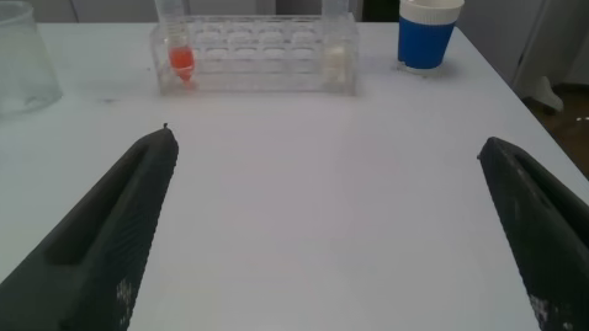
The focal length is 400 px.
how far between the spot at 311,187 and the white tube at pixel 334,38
approx 19.6 cm
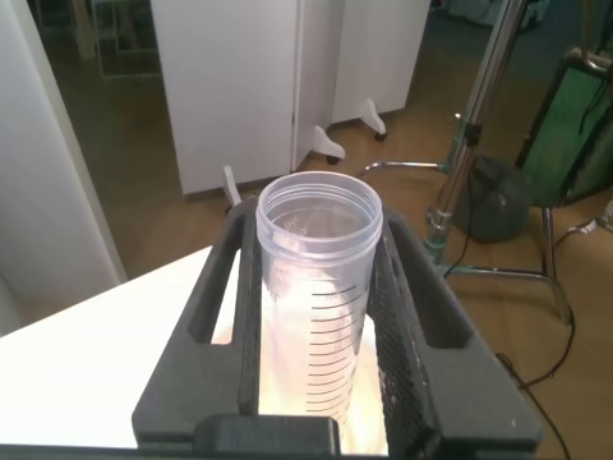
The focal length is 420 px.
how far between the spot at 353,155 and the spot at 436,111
approx 62.5 cm
